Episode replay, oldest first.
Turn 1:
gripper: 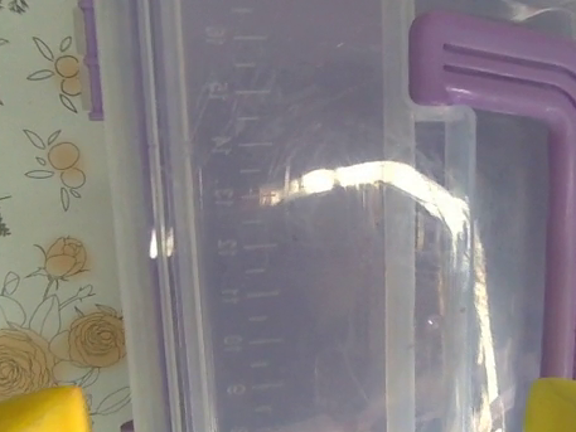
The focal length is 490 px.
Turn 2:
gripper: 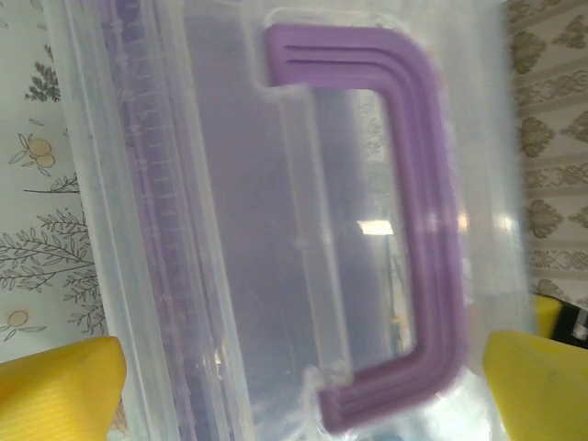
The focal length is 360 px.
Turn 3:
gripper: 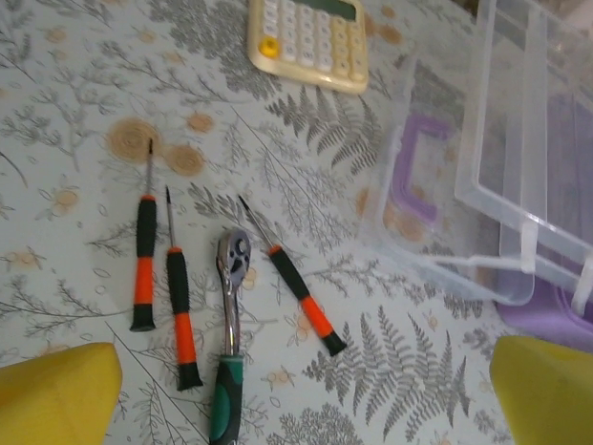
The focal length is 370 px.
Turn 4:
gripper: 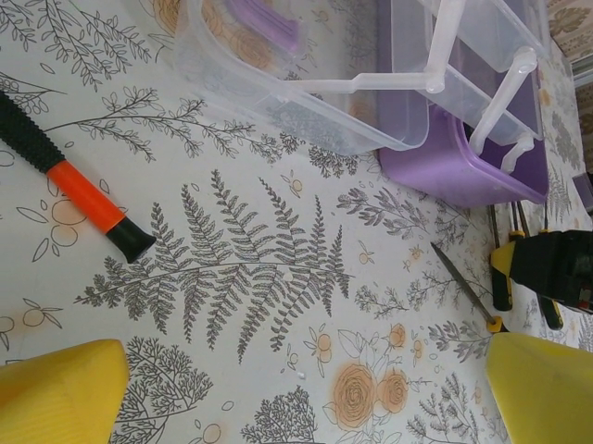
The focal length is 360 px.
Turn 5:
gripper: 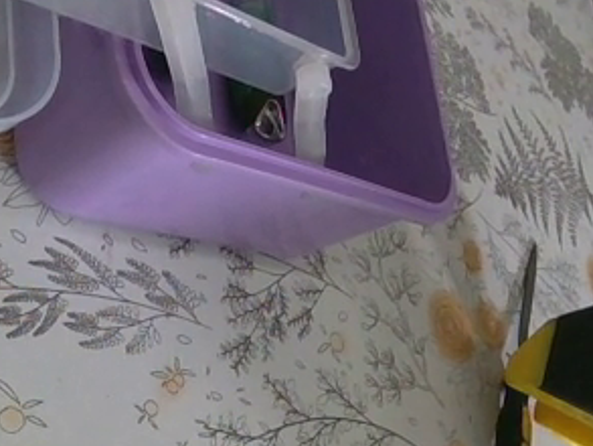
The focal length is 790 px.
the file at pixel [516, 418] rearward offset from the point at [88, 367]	16.0 cm.
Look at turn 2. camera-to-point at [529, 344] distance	8.1 cm.
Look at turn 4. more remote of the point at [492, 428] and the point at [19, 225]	The point at [492, 428].
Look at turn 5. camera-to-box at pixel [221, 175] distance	22.6 cm.
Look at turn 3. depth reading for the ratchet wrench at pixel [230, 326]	26.1 cm.
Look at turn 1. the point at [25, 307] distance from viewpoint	21.4 cm.
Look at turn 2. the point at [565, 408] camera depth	6.6 cm.
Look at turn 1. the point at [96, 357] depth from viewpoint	22.2 cm.
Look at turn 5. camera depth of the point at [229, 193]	24.2 cm.
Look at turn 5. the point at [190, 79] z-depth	20.2 cm.
